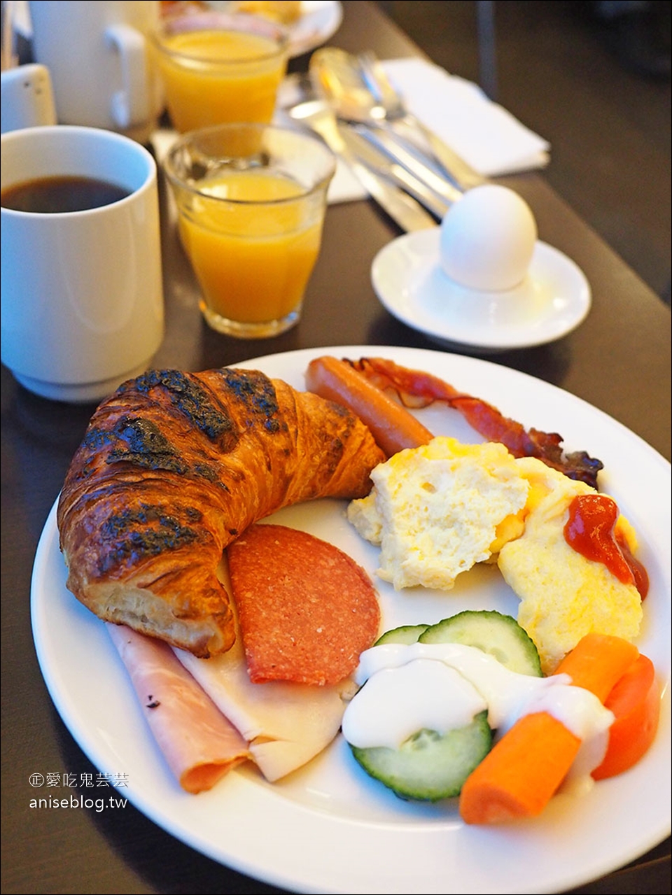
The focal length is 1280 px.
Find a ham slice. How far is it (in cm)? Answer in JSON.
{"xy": [272, 711], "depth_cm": 44.4}
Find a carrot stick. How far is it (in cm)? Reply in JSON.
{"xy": [540, 741], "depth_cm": 41.7}
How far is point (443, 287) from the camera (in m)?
0.66
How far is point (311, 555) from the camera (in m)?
0.50
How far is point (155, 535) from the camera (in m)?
0.45
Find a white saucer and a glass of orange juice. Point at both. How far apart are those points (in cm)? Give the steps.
White saucer: pixel (475, 308), depth ~ 64.6 cm
Glass of orange juice: pixel (250, 221), depth ~ 61.1 cm
Gap in the image plane ~ 11.8 cm
Depth gap = 64.6 - 61.1 = 3.5 cm
Total distance = sqrt(gap in the image plane**2 + depth gap**2) = sqrt(11.8**2 + 3.5**2) = 12.3 cm
